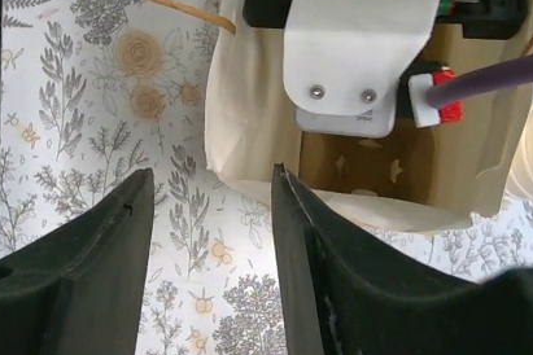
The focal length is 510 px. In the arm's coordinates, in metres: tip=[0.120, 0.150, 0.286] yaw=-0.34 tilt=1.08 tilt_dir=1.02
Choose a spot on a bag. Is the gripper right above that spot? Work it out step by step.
Bag: at (252, 135)
Going straight down, the gripper lands at: (87, 195)
Offset right in the image ≈ 0.063 m
Offset up in the image ≈ 0.030 m
Image right, in the arm's axes = (cos(yaw), sin(yaw)) = (cos(-0.34), sin(-0.34)) = (0.943, -0.333)
Image up, in the arm's axes = (-sin(yaw), cos(yaw)) = (0.333, 0.943)
Move = offset right × image right + offset up × image up = 0.063 × (0.943, -0.333) + 0.030 × (0.333, 0.943) = (0.069, 0.007) m
Goal = tip + move = (0.120, 0.150) + (0.069, 0.007) = (0.189, 0.157) m
Length of the move = √(0.069² + 0.007²) = 0.069 m
Lined up (within 0.02 m)? 0.069 ≥ 0.02, so no
